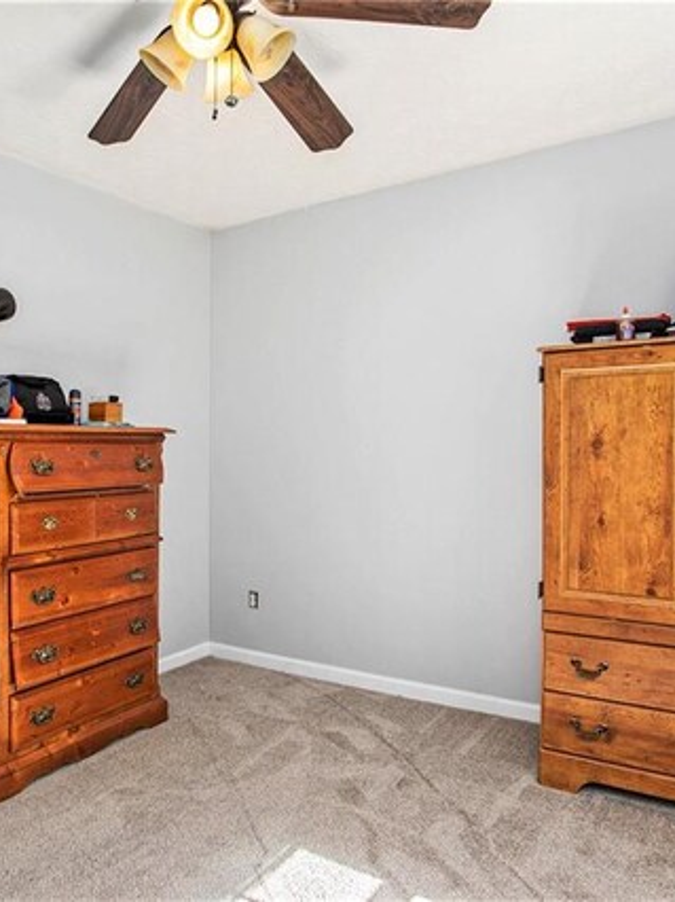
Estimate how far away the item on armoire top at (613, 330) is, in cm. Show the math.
Endpoints: (567, 332), (672, 325)
Real span ≈ 36.8 cm
Span in the image = sqrt((672 - 567)^2 + (332 - 325)^2) = 105 px
Focal length ≈ 720 px
Distance from the camera = focal length * real span / span in the image = 720 * 36.8 / 105 = 252.3 cm
